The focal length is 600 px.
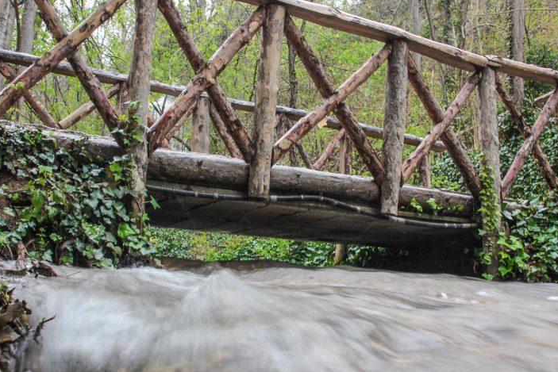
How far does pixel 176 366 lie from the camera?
2.64 m

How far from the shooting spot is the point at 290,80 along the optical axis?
1209 cm

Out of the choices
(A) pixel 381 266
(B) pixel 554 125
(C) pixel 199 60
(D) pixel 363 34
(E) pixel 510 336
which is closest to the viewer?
(E) pixel 510 336

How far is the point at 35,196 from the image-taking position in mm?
4128

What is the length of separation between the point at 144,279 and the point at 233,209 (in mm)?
2033

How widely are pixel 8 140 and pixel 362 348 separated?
10.0 feet

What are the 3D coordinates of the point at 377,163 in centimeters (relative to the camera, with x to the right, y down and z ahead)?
(102, -23, 613)

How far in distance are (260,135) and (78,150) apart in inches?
60.9

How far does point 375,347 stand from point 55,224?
254 cm

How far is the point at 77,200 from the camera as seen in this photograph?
176 inches

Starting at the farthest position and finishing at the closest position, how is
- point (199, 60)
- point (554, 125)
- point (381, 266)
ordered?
1. point (554, 125)
2. point (381, 266)
3. point (199, 60)

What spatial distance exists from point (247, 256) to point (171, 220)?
4836 mm

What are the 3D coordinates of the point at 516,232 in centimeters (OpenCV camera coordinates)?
(277, 55, 682)

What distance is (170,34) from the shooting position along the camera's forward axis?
15.2 meters

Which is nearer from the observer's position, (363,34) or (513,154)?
(363,34)

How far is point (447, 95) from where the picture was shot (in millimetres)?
18573

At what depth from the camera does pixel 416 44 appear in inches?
249

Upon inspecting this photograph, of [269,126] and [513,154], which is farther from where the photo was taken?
[513,154]

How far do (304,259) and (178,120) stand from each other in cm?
497

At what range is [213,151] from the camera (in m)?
17.9

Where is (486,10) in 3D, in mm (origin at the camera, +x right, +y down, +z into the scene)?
(8025, -6769, 22722)

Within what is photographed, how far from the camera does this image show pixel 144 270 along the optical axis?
4424mm
